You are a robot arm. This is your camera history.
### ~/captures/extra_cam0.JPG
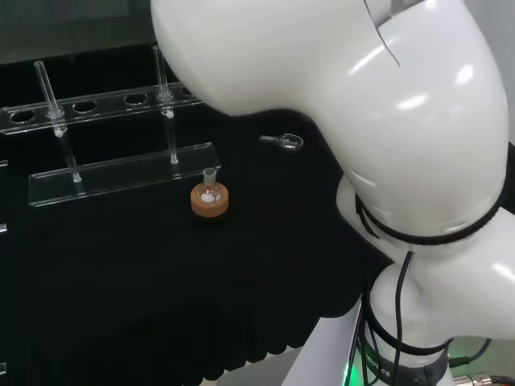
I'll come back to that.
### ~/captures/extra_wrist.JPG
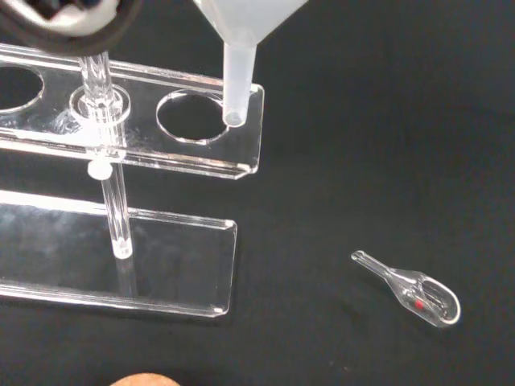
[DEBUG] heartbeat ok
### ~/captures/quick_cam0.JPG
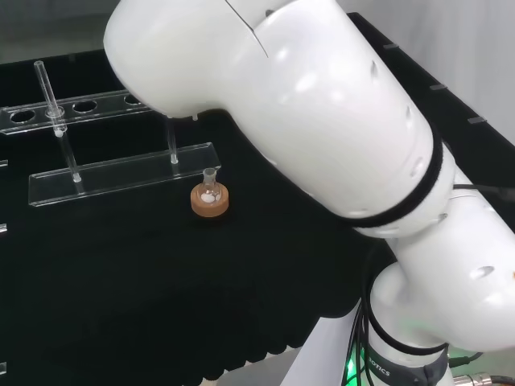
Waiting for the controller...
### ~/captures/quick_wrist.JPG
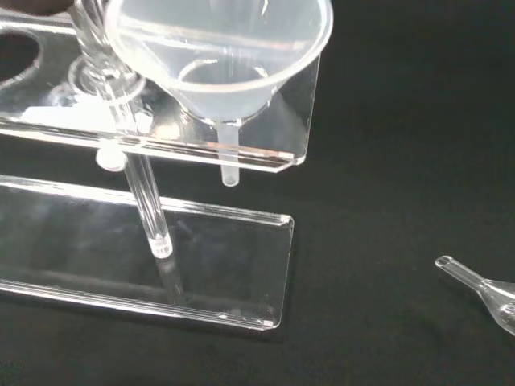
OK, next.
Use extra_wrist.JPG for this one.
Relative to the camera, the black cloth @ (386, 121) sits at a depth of 611 mm.
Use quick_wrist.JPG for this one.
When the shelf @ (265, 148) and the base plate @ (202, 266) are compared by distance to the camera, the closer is the shelf.
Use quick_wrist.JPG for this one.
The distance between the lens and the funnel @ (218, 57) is 241 mm.
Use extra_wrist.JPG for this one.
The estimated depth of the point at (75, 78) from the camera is 311 mm.
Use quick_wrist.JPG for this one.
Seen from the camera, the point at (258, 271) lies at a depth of 385 mm.
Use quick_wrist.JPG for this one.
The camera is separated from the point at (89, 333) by 356 mm.
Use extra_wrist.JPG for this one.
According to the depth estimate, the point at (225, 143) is 298 mm from the camera.
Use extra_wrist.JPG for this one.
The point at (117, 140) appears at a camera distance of 289 mm.
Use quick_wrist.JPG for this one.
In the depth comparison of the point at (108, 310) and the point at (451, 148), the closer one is the point at (108, 310).
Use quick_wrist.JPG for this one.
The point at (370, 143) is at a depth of 461 mm.
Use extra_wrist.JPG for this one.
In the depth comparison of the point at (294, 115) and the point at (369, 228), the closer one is the point at (369, 228).
